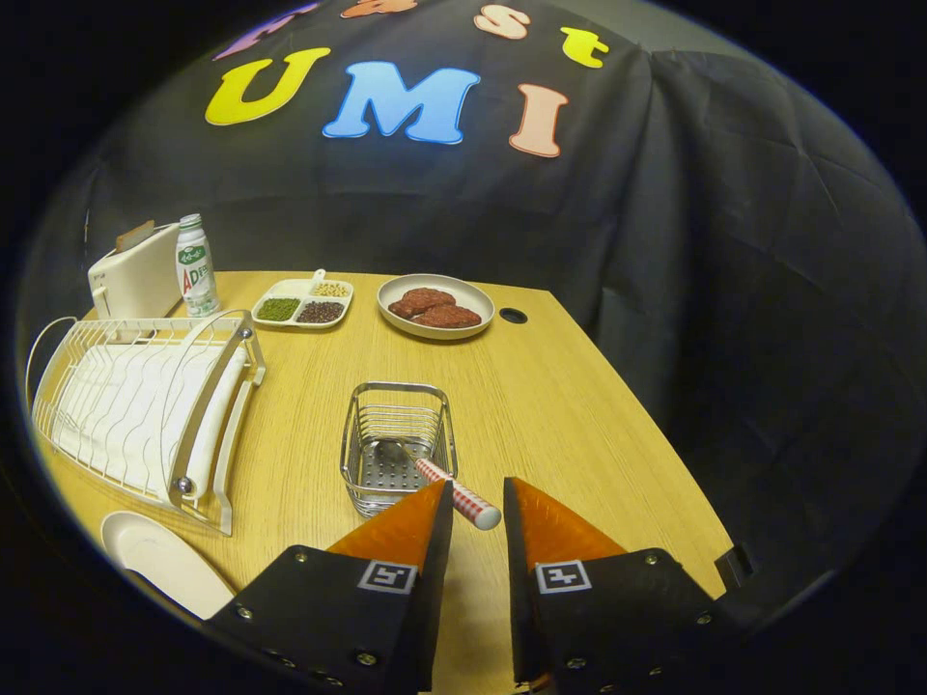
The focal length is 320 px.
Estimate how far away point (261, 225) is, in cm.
55.9
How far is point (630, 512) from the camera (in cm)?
26.1
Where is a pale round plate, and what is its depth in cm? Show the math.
Pixel: (471, 297)
Edges: (377, 298), (492, 315)
Size in pixels = √((492 - 377)² + (315 - 298)²) = 116 px
Actual size ≈ 19.6 cm
Distance = focal length × actual size / size in pixels = 320 × 19.6 / 116 = 54.1 cm
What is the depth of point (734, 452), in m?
0.569
